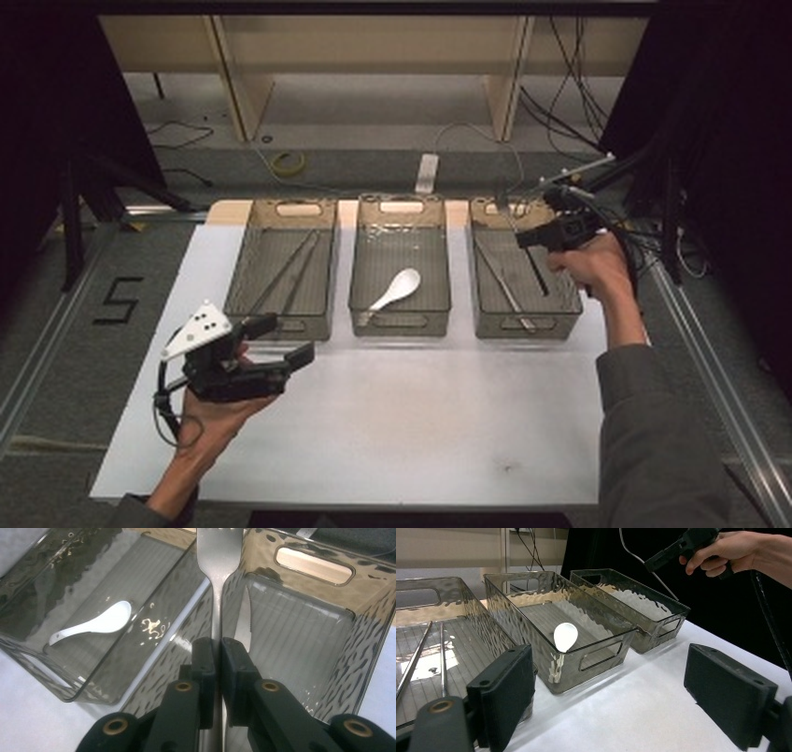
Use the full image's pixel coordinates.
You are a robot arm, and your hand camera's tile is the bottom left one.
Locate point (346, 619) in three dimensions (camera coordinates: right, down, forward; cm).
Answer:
(18.3, -2.6, 24.8)

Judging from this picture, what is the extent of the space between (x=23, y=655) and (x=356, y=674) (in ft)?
1.114

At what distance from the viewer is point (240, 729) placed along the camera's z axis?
0.218 meters

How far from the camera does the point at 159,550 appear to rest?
13.05 inches

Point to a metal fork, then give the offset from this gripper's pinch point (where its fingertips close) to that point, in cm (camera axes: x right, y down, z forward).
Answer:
(218, 556), offset (0.0, -4.4, -2.2)

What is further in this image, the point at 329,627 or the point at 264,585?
the point at 264,585

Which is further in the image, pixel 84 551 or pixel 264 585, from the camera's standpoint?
pixel 84 551

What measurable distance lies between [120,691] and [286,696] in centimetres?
21.9

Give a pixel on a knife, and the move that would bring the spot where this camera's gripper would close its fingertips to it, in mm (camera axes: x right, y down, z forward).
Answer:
(244, 616), offset (53, -38, 154)

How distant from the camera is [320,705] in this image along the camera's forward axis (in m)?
0.209

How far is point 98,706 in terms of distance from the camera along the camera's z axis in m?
0.252

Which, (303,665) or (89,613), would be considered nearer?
(303,665)

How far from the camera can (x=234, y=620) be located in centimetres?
26.6

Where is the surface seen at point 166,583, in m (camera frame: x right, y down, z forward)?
(-0.033, -0.061, 0.219)

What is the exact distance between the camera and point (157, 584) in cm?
30.6

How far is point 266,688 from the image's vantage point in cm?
6.7

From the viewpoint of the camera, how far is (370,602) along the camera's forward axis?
225 mm

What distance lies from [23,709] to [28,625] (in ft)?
0.388

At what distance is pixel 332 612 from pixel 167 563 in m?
0.243
